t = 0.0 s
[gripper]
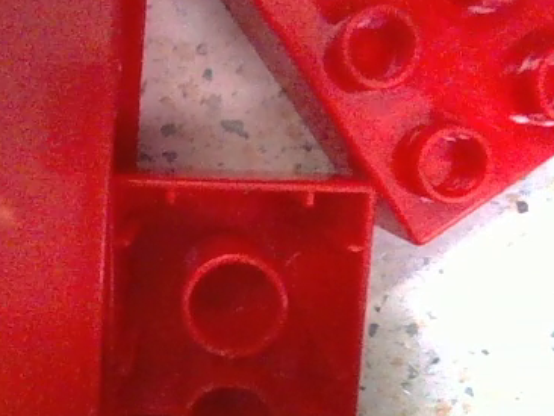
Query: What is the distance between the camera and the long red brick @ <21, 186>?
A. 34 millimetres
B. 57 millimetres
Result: B
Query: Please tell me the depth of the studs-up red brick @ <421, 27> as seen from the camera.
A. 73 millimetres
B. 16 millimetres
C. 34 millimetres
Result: A
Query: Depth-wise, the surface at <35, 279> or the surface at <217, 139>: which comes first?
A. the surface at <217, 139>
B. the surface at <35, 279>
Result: B
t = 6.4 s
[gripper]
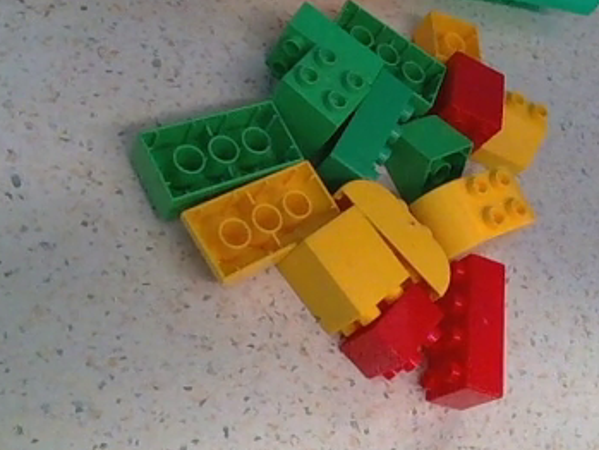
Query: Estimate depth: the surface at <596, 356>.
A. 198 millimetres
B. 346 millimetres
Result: B
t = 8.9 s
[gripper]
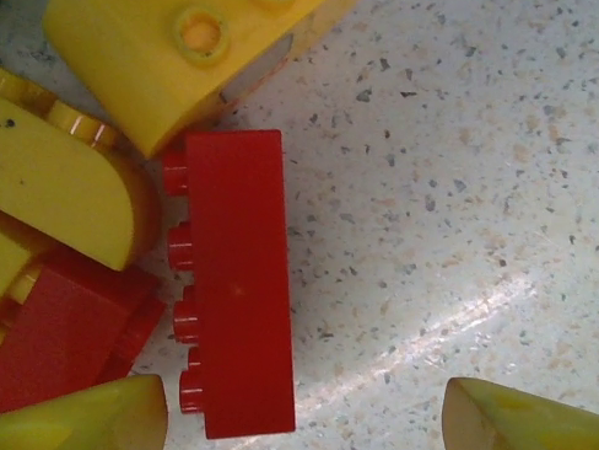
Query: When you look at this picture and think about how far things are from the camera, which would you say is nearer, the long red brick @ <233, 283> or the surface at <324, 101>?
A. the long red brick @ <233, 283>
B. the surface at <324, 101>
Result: A
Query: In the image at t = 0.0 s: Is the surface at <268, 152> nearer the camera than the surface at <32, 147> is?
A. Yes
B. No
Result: B
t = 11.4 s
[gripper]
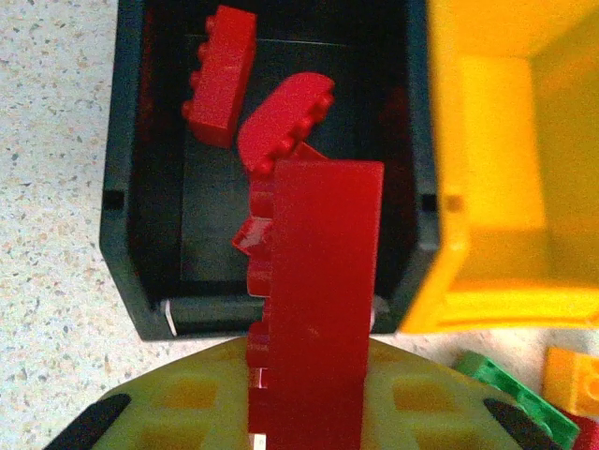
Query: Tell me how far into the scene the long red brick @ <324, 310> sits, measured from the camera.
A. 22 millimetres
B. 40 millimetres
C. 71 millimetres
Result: C
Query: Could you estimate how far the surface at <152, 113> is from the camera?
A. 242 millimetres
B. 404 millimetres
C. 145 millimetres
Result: C
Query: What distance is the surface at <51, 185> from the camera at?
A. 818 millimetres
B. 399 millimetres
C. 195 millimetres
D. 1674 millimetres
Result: C
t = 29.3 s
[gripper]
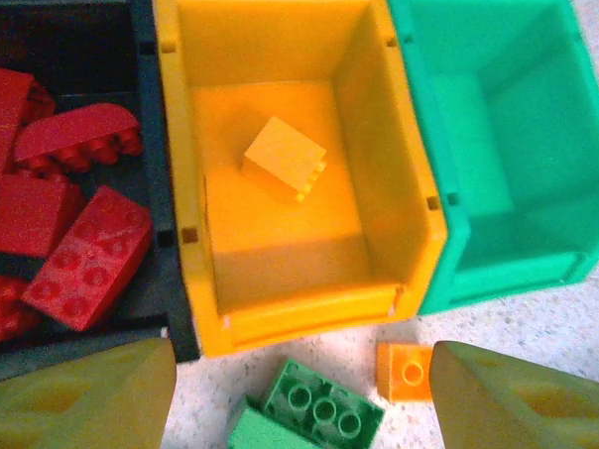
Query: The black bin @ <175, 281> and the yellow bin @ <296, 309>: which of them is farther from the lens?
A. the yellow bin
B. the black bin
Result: A
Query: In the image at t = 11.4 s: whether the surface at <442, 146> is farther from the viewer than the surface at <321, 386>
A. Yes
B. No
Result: A
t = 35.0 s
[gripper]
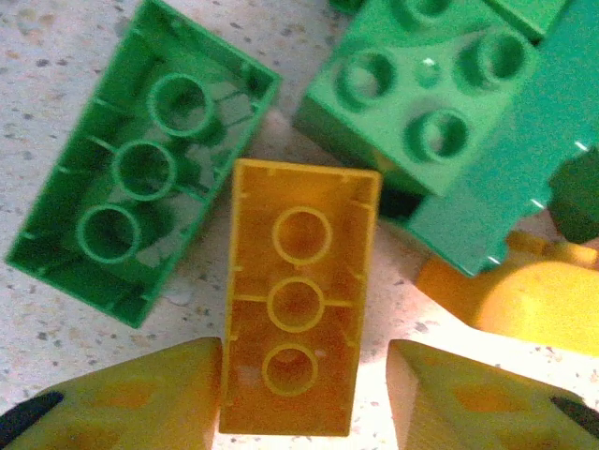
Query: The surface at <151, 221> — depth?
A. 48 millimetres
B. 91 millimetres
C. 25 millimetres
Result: B
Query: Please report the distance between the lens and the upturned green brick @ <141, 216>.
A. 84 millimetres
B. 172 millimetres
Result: A
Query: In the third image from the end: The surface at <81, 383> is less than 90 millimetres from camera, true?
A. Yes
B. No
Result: B
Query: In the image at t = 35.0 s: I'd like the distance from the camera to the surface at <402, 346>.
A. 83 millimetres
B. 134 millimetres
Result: A
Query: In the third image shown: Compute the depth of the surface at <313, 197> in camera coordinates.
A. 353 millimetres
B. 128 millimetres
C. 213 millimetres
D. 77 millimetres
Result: B
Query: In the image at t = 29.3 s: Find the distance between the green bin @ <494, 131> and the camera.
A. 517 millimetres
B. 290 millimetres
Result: B
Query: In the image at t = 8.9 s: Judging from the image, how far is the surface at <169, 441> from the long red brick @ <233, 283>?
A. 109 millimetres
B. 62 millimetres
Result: B
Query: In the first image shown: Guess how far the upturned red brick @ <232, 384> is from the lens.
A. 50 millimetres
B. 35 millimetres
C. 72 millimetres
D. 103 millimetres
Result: C
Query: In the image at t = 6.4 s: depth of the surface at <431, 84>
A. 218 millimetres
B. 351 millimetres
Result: B
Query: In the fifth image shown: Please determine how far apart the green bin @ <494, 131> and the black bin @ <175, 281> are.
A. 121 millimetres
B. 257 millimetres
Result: B
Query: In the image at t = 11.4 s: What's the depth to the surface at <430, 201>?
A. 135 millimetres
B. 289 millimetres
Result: A
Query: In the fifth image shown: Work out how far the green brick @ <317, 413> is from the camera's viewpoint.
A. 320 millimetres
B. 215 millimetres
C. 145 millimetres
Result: B
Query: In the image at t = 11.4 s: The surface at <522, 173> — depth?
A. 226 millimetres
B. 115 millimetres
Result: A
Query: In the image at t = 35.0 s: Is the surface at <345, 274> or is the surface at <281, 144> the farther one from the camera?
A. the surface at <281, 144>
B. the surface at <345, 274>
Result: A
